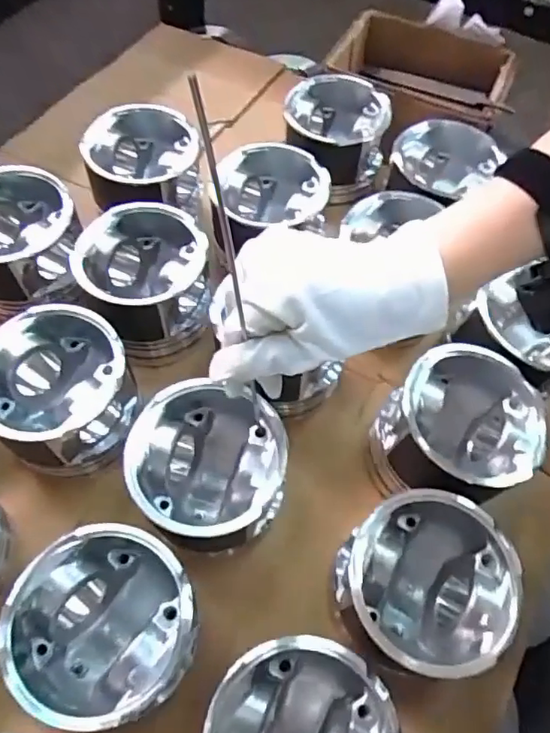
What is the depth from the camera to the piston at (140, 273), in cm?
52.7
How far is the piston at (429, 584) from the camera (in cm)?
39.7
